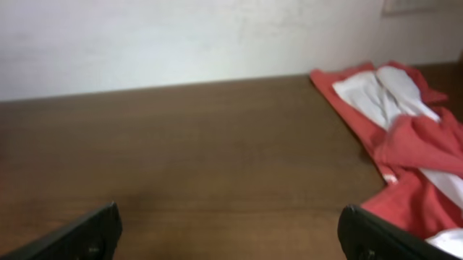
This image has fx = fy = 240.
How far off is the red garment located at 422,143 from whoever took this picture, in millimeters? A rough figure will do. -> 335 mm.
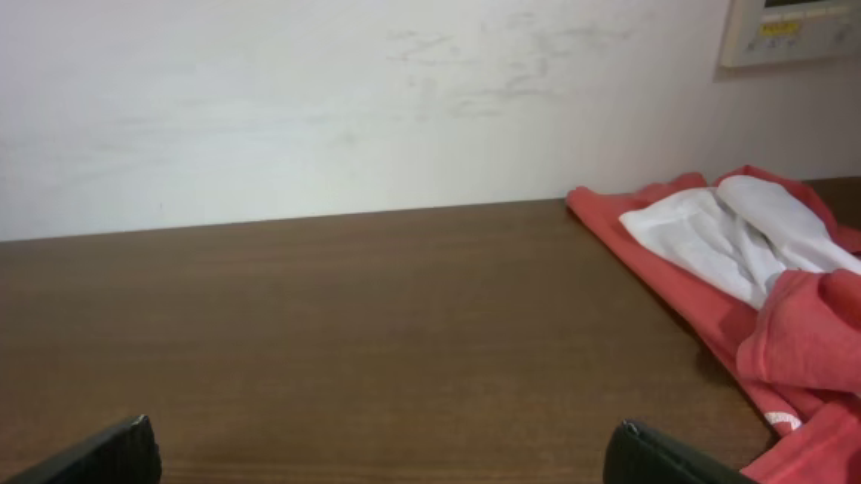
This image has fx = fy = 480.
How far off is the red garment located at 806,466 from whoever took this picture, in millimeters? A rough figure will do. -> 259 mm.
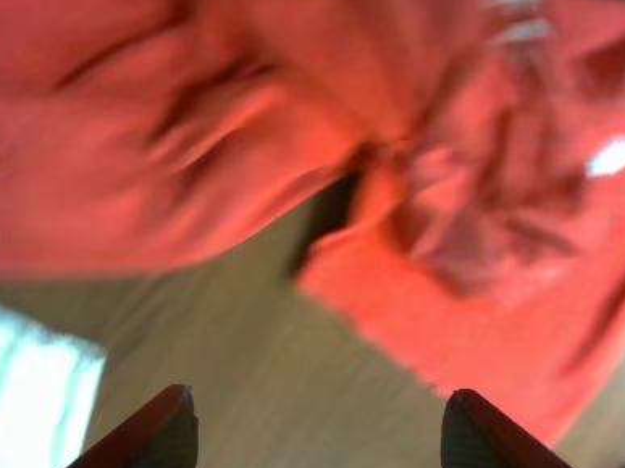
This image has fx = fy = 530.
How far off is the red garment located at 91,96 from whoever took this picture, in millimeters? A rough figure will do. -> 283 mm.
